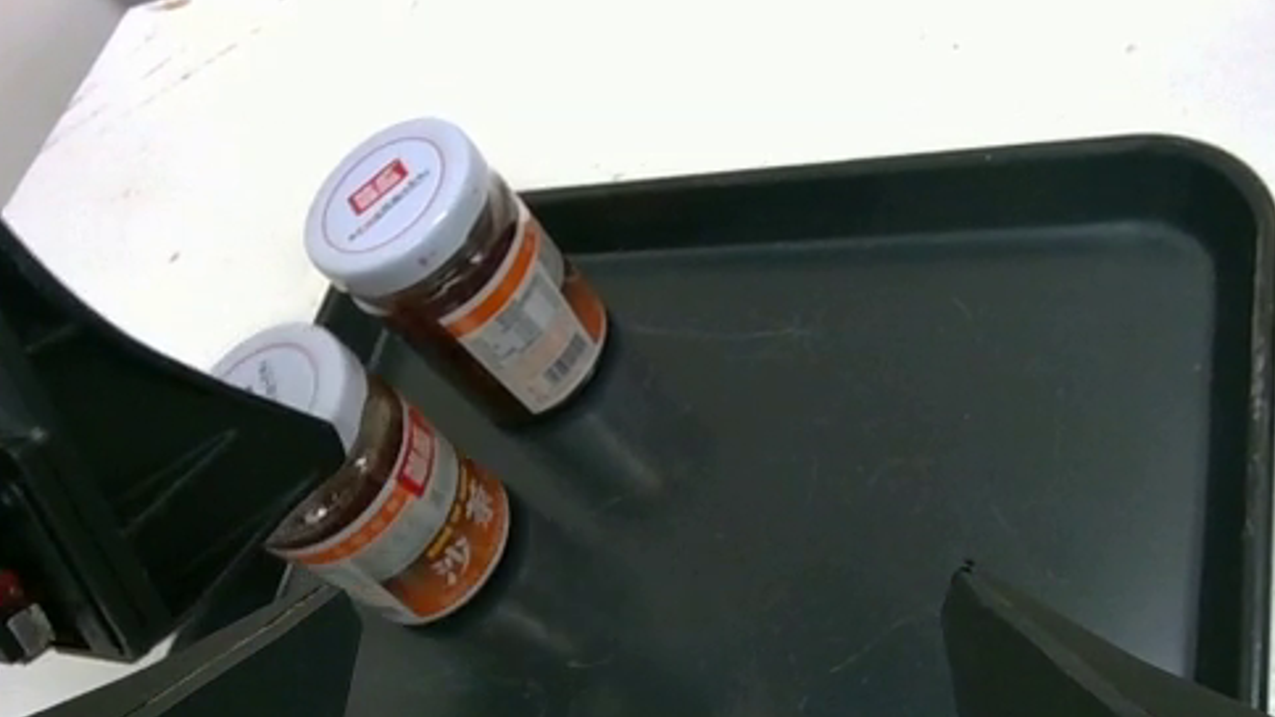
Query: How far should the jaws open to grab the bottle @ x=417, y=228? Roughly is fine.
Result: Best guess: 6 cm.
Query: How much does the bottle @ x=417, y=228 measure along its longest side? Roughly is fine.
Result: Estimated 11 cm.
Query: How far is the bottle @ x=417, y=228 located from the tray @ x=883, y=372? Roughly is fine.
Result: Around 15 cm.
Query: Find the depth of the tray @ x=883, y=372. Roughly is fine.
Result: Roughly 33 cm.
